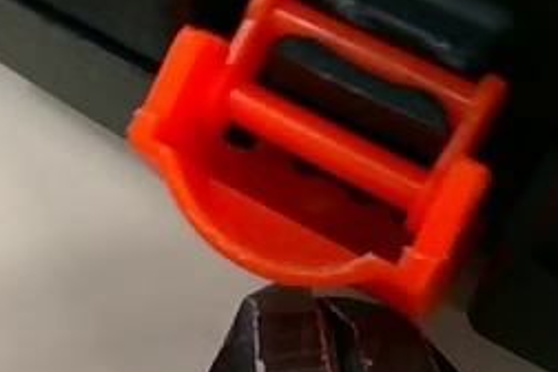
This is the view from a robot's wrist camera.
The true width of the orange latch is 1.1in.
